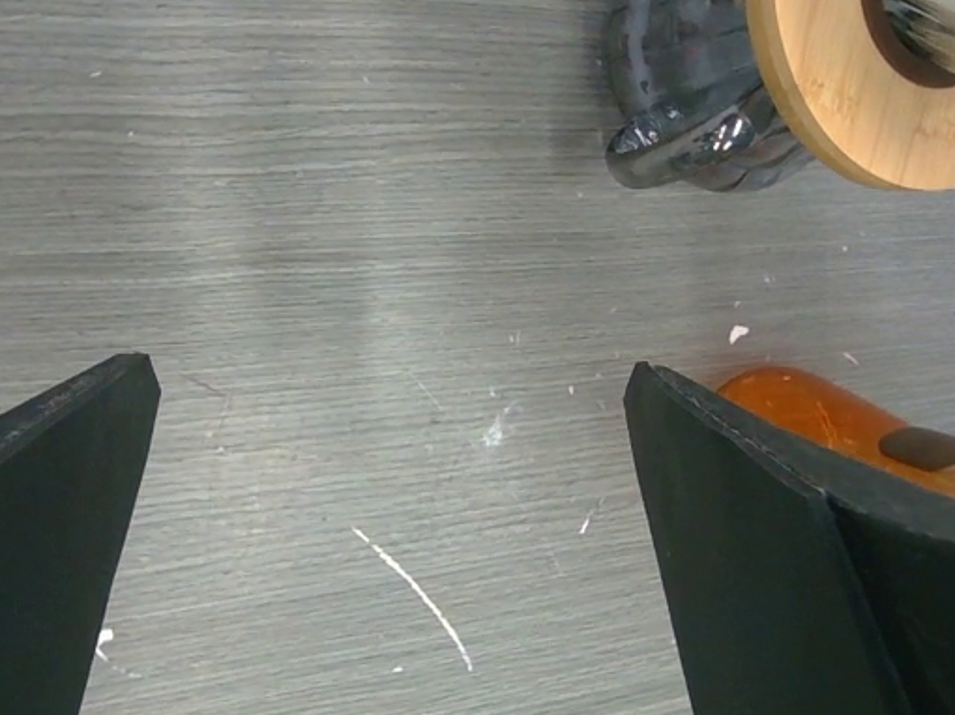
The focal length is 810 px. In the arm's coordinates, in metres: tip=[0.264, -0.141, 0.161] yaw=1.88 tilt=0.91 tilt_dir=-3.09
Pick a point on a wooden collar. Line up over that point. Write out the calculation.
Wooden collar: pixel (824, 17)
Going straight down, the gripper lands at: (263, 331)
Gap right in the image ≈ 0.136 m
Gap up in the image ≈ 0.091 m
Image right, in the arm's axes = (cos(yaw), sin(yaw)) = (cos(1.88), sin(1.88)) = (-0.304, 0.953)
Image up, in the arm's axes = (-sin(yaw), cos(yaw)) = (-0.953, -0.304)
Move = gap right × image right + gap up × image up = 0.136 × (-0.304, 0.953) + 0.091 × (-0.953, -0.304) = (-0.128, 0.102) m
New position = tip + move = (0.264, -0.141) + (-0.128, 0.102) = (0.136, -0.039) m
Length of the move = √((-0.128)² + 0.102²) = 0.164 m
Already lined up (within 0.02 m)? 0.164 ≥ 0.02, so no
